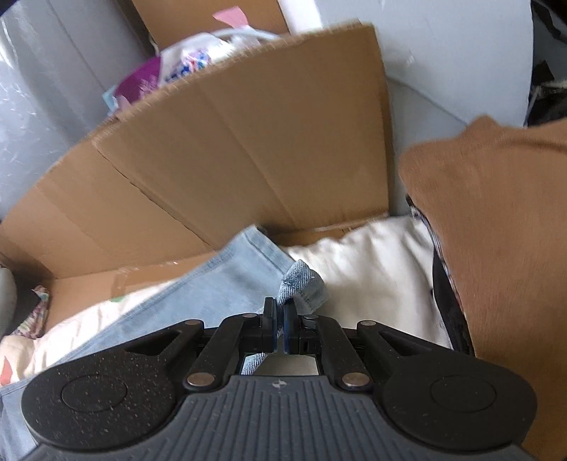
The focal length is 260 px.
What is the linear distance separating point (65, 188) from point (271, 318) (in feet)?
1.21

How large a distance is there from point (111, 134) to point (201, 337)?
0.681 feet

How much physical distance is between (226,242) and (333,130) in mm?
213

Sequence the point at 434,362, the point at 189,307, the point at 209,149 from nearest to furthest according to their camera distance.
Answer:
the point at 434,362 → the point at 209,149 → the point at 189,307

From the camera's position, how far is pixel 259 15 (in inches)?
12.87

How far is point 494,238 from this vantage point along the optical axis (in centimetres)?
11.8

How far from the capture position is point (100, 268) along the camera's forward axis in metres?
0.45

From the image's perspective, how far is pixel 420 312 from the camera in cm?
21.6

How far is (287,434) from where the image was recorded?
0.141 ft

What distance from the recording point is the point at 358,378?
0.197ft

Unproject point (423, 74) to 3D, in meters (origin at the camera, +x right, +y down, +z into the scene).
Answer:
(0.127, -0.150, 0.177)

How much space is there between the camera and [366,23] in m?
0.13

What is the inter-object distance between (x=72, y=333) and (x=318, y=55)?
1.775 ft

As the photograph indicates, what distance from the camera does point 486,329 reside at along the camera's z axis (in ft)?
0.32

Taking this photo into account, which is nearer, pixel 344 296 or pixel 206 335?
pixel 206 335

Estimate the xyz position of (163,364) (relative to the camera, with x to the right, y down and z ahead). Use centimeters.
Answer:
(-3.2, 3.3, 6.2)

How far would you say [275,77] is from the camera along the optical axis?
0.16 metres

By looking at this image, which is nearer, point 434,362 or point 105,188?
point 434,362

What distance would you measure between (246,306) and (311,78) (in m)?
0.23

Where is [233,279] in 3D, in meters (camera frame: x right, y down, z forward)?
(-0.057, 0.044, 0.308)

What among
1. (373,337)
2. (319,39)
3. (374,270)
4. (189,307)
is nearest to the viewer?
(373,337)

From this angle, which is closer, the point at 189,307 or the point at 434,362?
the point at 434,362

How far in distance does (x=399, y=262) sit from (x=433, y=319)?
6.7 cm
